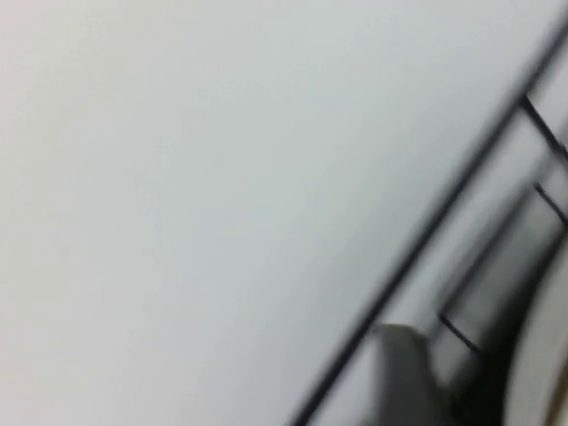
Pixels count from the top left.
<question>Tell me which of the spot at (423, 16) and the spot at (94, 278) is more distant from the lens.</question>
<answer>The spot at (423, 16)</answer>
<question>Which one is closer to the lens, the spot at (189, 83) or the spot at (391, 273), in this image?</question>
<answer>The spot at (189, 83)</answer>
<question>Find the distance between the spot at (279, 395) and the camera. (in cm)</question>
<answer>~31.7 cm</answer>
<question>In this picture, how far from the camera is the spot at (36, 50), in cm?</question>
<answer>~19.6 cm</answer>
<question>For this image, determine the depth of the spot at (6, 318). (in cm)</question>
<answer>~22.3 cm</answer>
<question>What's the straight distance from the spot at (423, 16) over to the spot at (36, 50), in cm?</question>
<answer>~15.4 cm</answer>
<question>Next, the distance between the spot at (189, 83) and the spot at (279, 395). (in cm)</question>
<answer>~15.8 cm</answer>
